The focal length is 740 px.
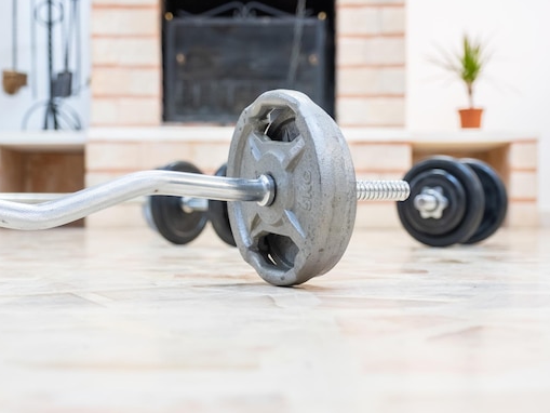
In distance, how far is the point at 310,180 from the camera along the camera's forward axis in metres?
0.94

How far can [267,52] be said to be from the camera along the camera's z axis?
11.1 feet

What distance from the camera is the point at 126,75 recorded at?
320cm

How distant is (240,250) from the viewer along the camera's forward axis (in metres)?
1.14

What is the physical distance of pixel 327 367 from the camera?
57 cm

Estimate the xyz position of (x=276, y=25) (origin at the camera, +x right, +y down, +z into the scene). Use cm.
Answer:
(0, -83, 339)

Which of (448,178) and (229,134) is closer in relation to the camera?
(448,178)

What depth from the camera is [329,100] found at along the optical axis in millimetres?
3507

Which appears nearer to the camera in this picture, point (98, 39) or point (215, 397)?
point (215, 397)

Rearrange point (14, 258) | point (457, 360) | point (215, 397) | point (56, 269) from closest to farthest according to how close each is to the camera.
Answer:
point (215, 397)
point (457, 360)
point (56, 269)
point (14, 258)

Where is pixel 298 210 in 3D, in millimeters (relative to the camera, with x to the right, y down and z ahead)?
(31, 5, 975)

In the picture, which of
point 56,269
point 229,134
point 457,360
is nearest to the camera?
point 457,360

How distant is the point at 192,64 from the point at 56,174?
0.91 meters

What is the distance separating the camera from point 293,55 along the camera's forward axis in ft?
11.1

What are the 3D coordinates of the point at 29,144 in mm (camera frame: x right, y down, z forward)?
(-1064, -269, 3168)

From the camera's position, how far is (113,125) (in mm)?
3191

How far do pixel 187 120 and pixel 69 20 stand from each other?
2.67 feet

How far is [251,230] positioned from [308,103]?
0.23 m

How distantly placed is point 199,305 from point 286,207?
0.64ft

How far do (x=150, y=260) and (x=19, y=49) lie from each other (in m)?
2.43

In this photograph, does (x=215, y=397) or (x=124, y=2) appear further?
(x=124, y=2)

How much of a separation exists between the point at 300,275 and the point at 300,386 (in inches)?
19.1

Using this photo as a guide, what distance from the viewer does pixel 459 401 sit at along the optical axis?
1.56 ft
